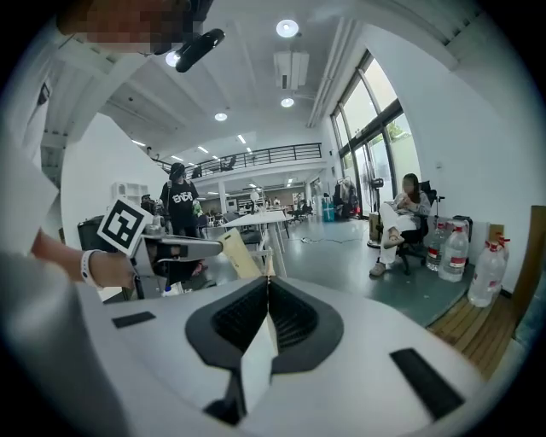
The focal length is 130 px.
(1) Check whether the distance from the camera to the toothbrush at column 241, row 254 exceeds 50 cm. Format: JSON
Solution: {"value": false}
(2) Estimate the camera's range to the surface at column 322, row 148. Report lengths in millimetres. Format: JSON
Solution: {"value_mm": 5511}
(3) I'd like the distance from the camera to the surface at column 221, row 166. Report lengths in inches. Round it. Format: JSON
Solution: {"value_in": 246}
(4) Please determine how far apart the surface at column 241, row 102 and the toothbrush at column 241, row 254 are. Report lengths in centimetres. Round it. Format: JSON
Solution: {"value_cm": 665}
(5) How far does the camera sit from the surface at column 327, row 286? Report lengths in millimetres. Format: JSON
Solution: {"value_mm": 1144}
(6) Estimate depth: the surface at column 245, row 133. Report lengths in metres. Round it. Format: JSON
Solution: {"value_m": 5.91}
